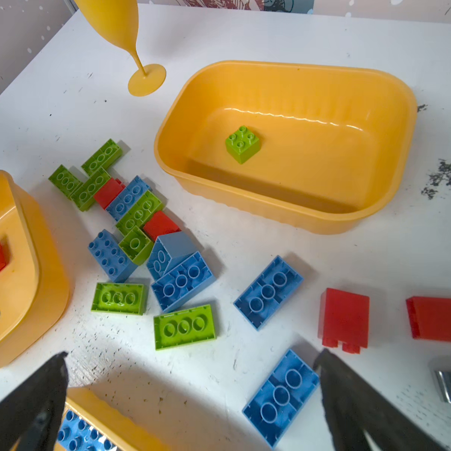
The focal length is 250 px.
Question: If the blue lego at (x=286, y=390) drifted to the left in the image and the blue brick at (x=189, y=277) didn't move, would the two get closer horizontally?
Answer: yes

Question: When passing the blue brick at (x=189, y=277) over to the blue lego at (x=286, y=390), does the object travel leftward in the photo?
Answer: no

